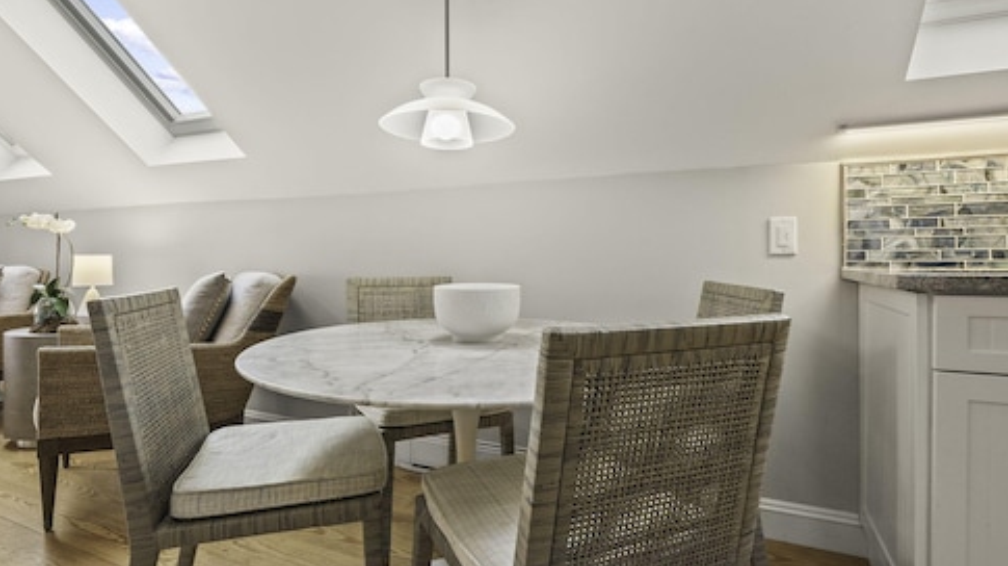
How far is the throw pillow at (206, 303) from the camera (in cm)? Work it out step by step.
Edges: (225, 273), (189, 341)
True span ≈ 33.9 cm
Apparent span = √((225 - 189)² + (341 - 273)²) = 77 px
Focal length ≈ 610 px
Depth = focal length × true span / apparent span = 610 × 33.9 / 77 = 268.6 cm
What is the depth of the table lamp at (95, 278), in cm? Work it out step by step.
Edges: (84, 253), (84, 310)
True span ≈ 31.3 cm
Apparent span = 310 - 253 = 57 px
Depth = focal length × true span / apparent span = 610 × 31.3 / 57 = 335.0 cm
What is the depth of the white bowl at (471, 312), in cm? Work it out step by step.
Edges: (433, 309), (520, 309)
True span ≈ 22.1 cm
Apparent span = 520 - 433 = 87 px
Depth = focal length × true span / apparent span = 610 × 22.1 / 87 = 155.0 cm
